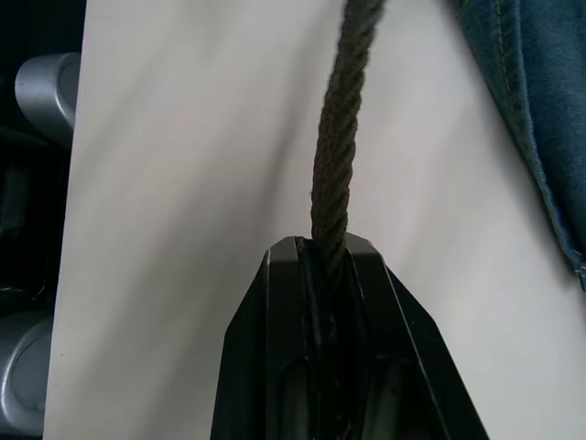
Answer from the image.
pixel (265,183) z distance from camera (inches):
6
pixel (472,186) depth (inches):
6
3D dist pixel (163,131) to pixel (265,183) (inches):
2
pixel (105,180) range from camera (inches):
6
